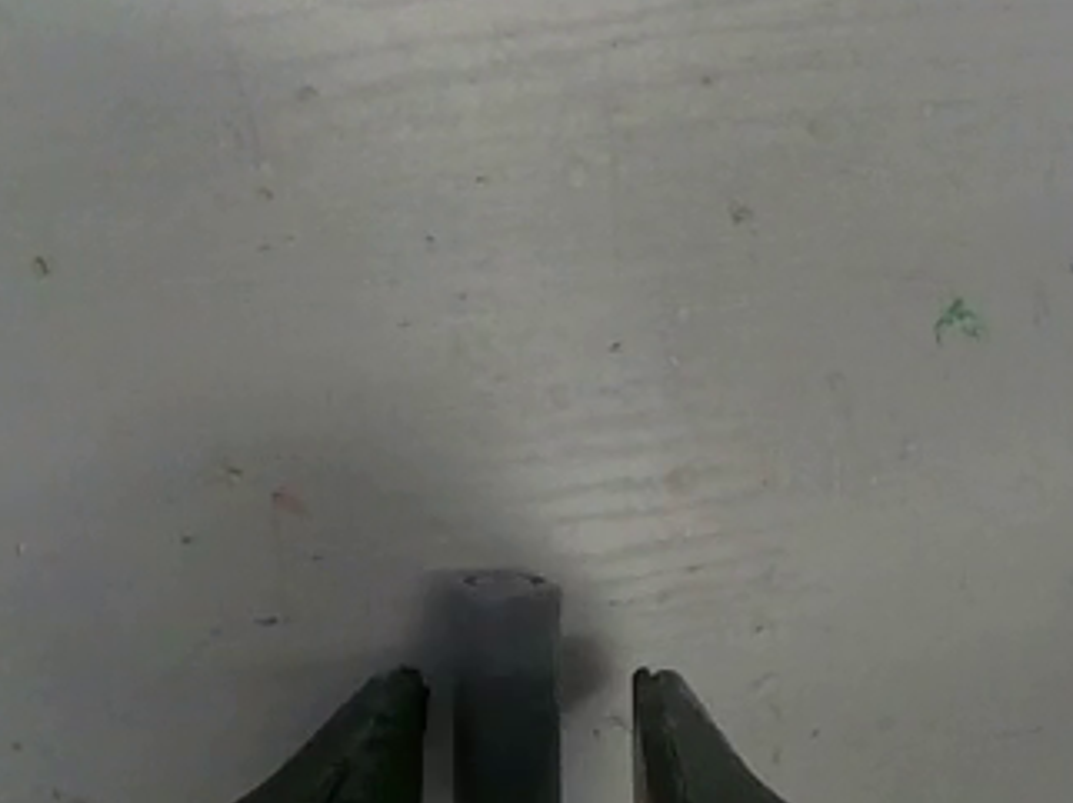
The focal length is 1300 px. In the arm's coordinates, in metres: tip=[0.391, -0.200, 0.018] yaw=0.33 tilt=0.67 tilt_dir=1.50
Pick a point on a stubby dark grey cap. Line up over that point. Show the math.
Stubby dark grey cap: at (504, 724)
Where the gripper would land: (532, 688)
Error right in the picture ≈ -0.004 m
Error up in the picture ≈ -0.003 m
Picture right, in the arm's axes = (cos(yaw), sin(yaw)) = (cos(0.33), sin(0.33)) = (0.946, 0.324)
Picture up, in the arm's axes = (-sin(yaw), cos(yaw)) = (-0.324, 0.946)
Move = error right × picture right + error up × picture up = -0.004 × (0.946, 0.324) + (-0.003) × (-0.324, 0.946) = (-0.003, -0.004) m
New position = tip + move = (0.391, -0.200) + (-0.003, -0.004) = (0.388, -0.204) m
Length of the move = √((-0.003)² + (-0.004)²) = 0.005 m
Lined up before moving (within 0.02 m)? 0.005 < 0.02, so yes
